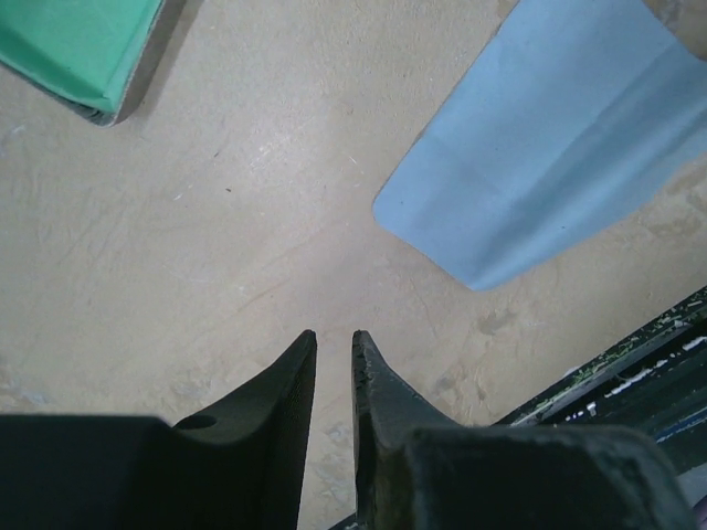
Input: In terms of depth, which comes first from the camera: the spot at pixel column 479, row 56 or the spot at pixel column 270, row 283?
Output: the spot at pixel column 479, row 56
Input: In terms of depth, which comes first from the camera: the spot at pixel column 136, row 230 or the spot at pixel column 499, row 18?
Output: the spot at pixel column 499, row 18
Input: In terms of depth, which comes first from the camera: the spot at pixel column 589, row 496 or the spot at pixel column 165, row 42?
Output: the spot at pixel column 589, row 496
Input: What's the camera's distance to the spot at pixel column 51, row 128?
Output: 19.5 centimetres
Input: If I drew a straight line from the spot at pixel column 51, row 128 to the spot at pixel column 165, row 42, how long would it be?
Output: 7.0 centimetres
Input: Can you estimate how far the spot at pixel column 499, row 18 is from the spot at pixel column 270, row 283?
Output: 16.7 centimetres
